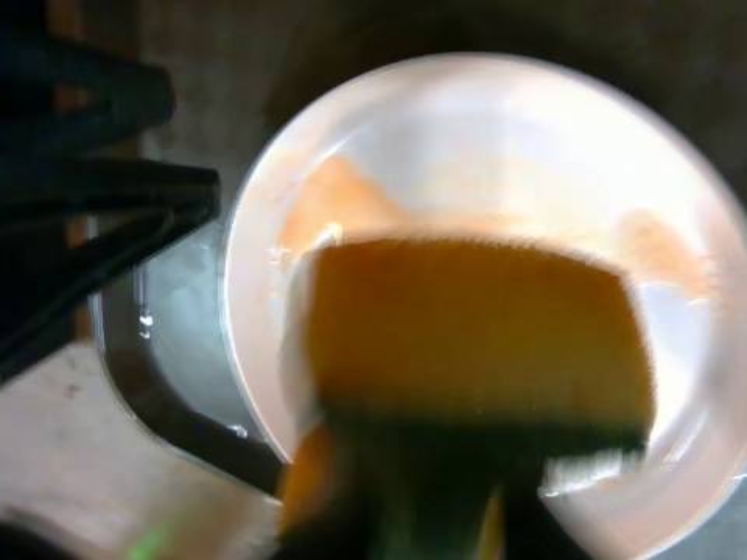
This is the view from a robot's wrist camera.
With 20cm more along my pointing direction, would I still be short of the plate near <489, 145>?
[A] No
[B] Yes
[A] No
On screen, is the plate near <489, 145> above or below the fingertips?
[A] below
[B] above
[B] above
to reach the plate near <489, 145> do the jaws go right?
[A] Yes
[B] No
[A] Yes
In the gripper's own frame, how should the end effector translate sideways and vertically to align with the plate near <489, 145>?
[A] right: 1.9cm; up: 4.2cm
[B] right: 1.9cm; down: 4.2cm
[A] right: 1.9cm; up: 4.2cm
